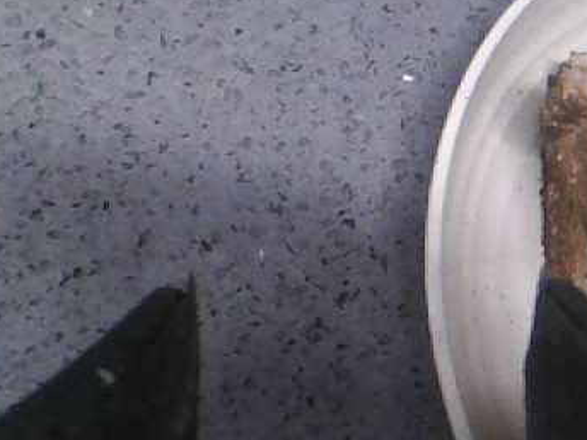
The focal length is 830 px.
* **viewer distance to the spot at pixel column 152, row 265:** 7 in
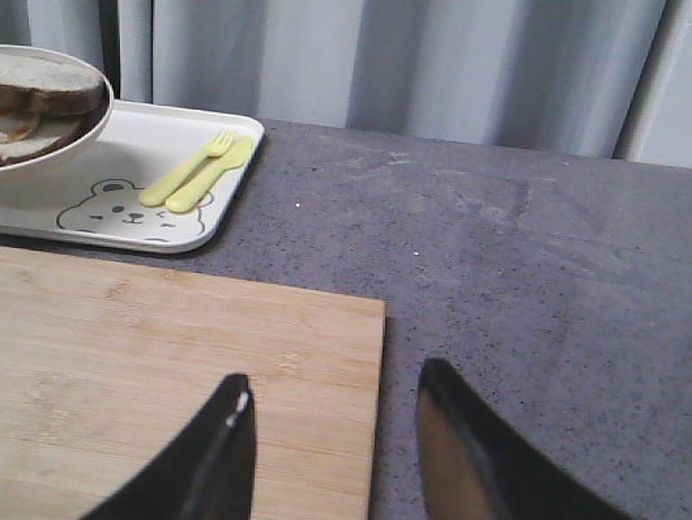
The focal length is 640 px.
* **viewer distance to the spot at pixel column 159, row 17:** 27 in
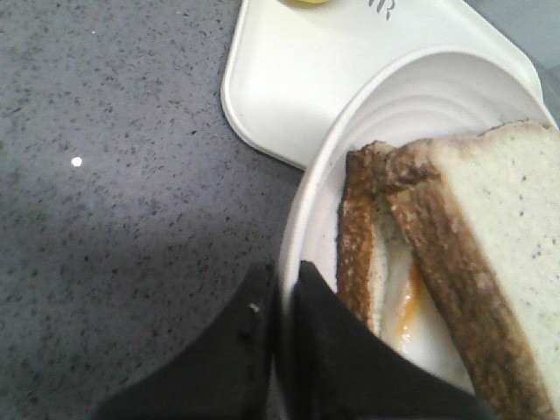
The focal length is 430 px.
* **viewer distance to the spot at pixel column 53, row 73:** 8 in
